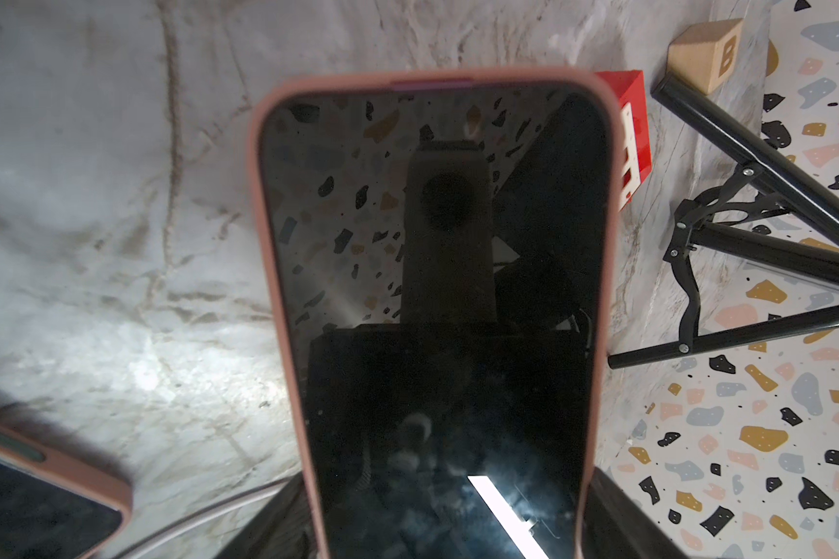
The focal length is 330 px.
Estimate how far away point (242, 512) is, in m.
0.173
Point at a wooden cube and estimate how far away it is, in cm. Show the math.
Location: (704, 49)
Edge pixels: (668, 47), (735, 58)
Apparent size = √((735 − 668)² + (58 − 47)²) = 68 px
True size ≈ 4.3 cm
Distance = focal length × true size / apparent size = 330 × 4.3 / 68 = 20.9 cm
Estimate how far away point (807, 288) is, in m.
0.601
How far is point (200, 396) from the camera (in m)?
0.136
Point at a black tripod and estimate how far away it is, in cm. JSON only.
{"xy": [798, 199], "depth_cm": 22.2}
